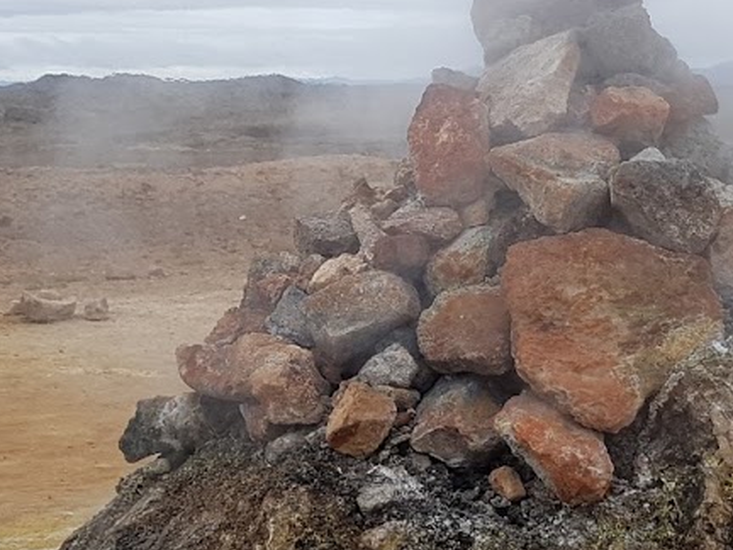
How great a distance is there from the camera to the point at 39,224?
948 inches

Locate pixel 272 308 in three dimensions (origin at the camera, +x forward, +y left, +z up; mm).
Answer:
(4959, 325, -120)

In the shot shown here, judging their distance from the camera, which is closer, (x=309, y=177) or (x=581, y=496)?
(x=581, y=496)

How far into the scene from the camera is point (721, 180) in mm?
4741

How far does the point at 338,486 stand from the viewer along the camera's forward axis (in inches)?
163

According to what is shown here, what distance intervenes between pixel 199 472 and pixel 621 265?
159 cm

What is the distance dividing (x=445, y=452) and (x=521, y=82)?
1.39m

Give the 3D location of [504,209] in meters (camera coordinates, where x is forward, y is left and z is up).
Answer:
(4.58, -0.47, 0.22)

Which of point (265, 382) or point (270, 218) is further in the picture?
point (270, 218)

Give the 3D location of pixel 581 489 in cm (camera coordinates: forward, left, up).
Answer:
(391, -62, -62)

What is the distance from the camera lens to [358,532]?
4.05 metres

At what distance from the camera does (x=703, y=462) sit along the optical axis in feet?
12.8

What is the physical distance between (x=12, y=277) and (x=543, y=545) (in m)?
15.8

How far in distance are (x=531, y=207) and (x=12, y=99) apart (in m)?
36.5

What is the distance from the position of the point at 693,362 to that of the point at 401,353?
0.92 meters

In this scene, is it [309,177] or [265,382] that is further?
[309,177]

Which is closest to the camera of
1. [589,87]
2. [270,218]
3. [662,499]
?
[662,499]

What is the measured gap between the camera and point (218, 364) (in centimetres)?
466

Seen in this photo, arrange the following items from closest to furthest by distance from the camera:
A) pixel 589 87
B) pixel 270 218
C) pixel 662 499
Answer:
pixel 662 499
pixel 589 87
pixel 270 218

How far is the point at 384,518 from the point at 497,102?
1.54 m

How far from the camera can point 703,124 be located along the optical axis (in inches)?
199

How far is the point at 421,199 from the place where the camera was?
4.78 m

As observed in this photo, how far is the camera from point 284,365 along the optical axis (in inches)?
174
